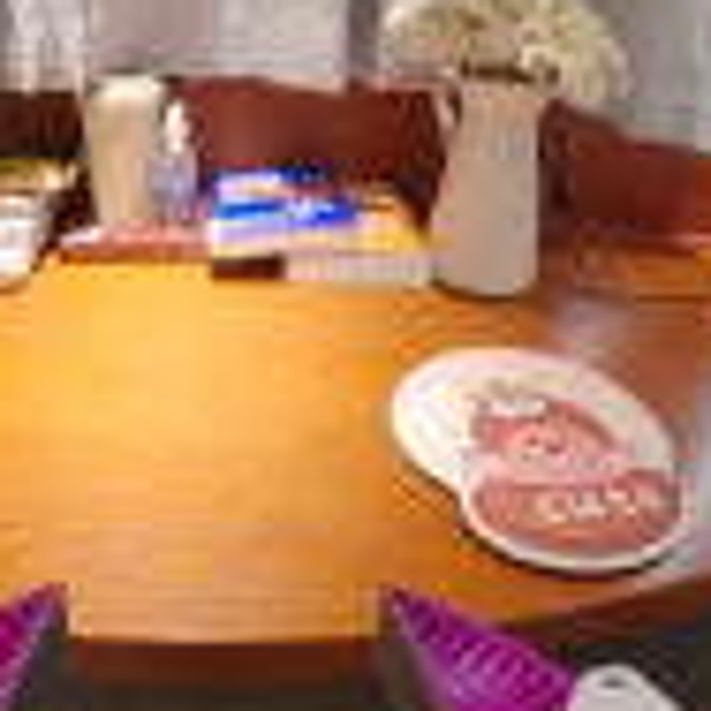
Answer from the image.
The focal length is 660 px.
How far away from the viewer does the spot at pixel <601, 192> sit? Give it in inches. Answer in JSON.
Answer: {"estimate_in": 34.9}
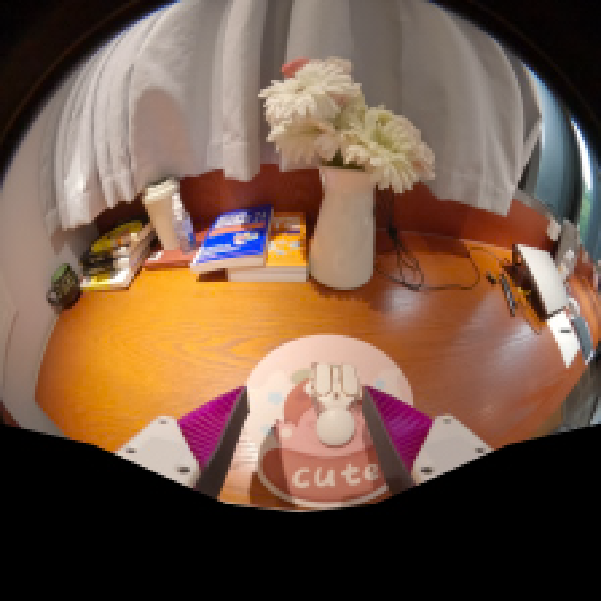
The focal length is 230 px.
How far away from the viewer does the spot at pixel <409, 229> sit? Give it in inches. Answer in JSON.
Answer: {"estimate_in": 22.7}
